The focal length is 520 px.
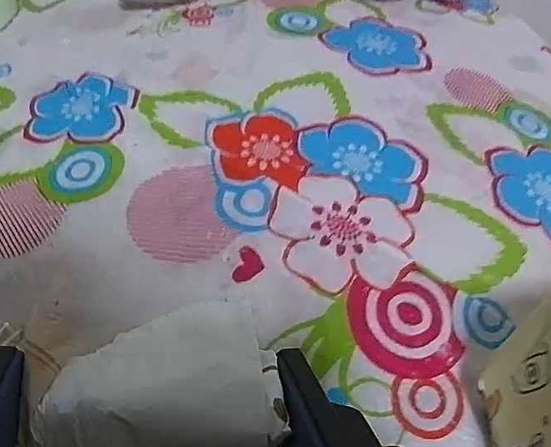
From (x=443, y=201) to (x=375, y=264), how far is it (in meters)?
0.058

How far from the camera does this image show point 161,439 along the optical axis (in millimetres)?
98

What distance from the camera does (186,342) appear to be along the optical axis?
0.108 metres

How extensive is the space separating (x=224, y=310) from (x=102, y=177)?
0.169m

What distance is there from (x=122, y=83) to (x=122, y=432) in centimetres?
27.5

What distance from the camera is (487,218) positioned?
0.817 feet

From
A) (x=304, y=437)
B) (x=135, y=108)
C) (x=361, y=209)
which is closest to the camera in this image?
(x=304, y=437)

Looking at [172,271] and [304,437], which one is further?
[172,271]

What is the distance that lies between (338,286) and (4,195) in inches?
7.05

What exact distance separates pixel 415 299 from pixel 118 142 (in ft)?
0.593

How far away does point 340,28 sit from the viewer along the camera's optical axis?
386 millimetres

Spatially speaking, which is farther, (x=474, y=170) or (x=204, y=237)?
(x=474, y=170)

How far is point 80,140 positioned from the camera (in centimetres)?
28.1

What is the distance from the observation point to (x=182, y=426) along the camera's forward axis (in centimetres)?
9.8

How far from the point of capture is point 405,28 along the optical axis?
394mm

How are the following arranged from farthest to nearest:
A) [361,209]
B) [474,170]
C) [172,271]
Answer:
1. [474,170]
2. [361,209]
3. [172,271]

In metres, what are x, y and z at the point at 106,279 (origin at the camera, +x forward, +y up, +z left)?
(0.215, -0.025, 0.073)

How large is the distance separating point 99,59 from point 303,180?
0.192 m

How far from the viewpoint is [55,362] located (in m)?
0.105

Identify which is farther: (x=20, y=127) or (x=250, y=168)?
(x=20, y=127)

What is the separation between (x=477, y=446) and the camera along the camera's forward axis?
170 millimetres

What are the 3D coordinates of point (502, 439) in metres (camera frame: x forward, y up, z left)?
(0.156, -0.072, -0.082)

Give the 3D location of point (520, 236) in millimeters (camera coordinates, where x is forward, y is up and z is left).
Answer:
(242, -6, -126)
